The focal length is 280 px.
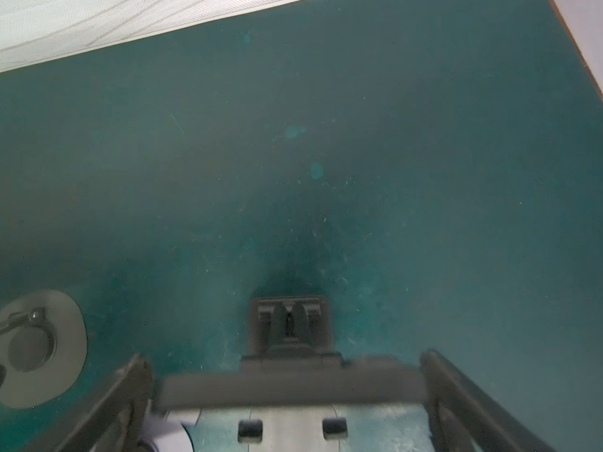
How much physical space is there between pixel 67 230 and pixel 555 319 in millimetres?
434

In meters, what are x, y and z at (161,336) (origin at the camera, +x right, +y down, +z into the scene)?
(-0.119, 0.087, 0.230)

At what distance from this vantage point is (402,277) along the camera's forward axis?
0.251 m

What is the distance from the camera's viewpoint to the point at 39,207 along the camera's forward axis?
23.7 centimetres

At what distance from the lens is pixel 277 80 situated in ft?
0.886

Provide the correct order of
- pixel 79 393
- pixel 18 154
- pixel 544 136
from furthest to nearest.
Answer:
1. pixel 544 136
2. pixel 18 154
3. pixel 79 393

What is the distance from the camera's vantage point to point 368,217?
257mm

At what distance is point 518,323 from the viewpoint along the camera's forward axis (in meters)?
0.252

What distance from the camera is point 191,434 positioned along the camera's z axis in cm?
22.3

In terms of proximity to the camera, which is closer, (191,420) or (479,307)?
(191,420)

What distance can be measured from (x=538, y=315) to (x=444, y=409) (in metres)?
0.233

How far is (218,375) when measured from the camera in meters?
0.079

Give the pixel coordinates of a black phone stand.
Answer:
(289, 321)

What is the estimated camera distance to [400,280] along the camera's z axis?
251mm

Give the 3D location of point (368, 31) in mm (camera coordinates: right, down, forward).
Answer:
(69, -191, 284)

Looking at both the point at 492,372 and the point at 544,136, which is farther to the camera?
the point at 544,136

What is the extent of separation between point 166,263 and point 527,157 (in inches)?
13.69

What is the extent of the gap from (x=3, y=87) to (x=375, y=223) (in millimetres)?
388
